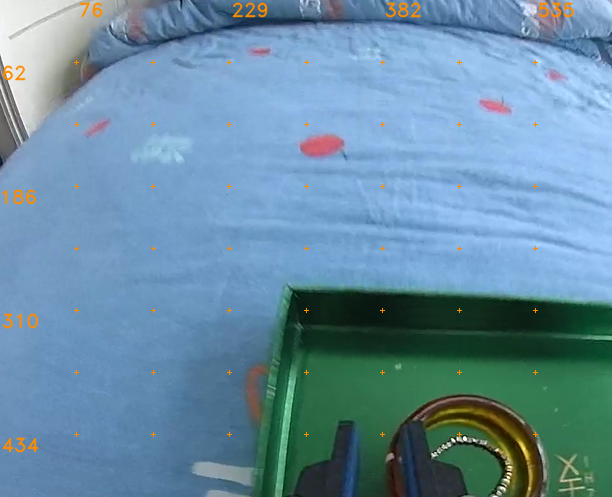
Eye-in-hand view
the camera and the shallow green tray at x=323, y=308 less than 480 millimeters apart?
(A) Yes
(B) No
A
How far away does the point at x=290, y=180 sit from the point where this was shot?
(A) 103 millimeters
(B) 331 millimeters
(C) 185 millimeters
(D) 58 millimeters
B
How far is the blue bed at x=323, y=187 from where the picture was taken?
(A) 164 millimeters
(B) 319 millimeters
B
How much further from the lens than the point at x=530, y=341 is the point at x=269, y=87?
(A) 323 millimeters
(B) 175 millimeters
A
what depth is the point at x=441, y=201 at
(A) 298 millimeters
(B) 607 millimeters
A
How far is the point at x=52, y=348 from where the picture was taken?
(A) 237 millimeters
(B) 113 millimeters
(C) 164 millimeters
A
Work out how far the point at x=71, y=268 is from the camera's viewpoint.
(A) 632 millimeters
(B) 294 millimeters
B
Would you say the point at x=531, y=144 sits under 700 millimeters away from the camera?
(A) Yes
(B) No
A
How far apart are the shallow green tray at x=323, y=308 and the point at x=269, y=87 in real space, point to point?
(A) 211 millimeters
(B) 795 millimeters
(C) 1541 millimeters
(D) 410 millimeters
D
